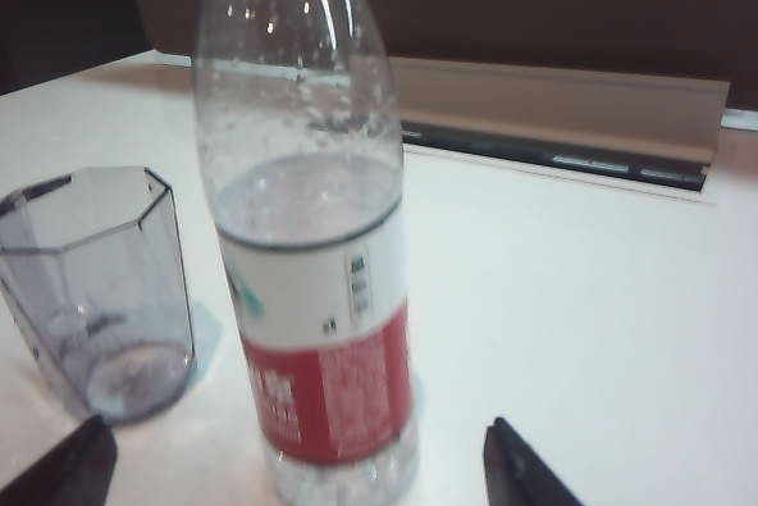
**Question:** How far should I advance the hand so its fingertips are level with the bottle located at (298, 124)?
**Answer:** 7.8 cm.

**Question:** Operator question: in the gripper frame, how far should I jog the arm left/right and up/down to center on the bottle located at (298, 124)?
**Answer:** Left by 0.7 cm / up by 2.2 cm.

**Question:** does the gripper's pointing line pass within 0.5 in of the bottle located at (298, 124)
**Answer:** No.

